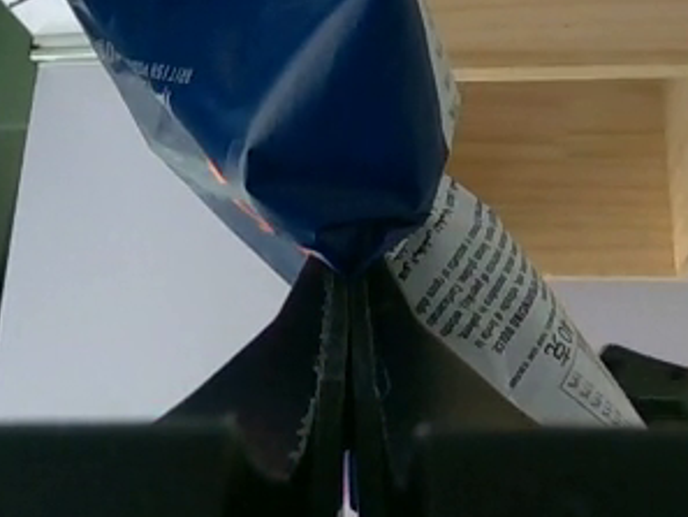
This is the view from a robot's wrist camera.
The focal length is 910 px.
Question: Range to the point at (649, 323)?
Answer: 91.7 cm

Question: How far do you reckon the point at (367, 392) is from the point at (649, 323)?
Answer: 88.3 cm

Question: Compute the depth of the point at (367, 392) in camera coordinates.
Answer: 9.0 cm

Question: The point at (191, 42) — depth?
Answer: 13.1 cm

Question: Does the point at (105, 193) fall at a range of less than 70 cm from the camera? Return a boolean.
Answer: false

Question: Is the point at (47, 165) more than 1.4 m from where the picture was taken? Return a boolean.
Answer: false

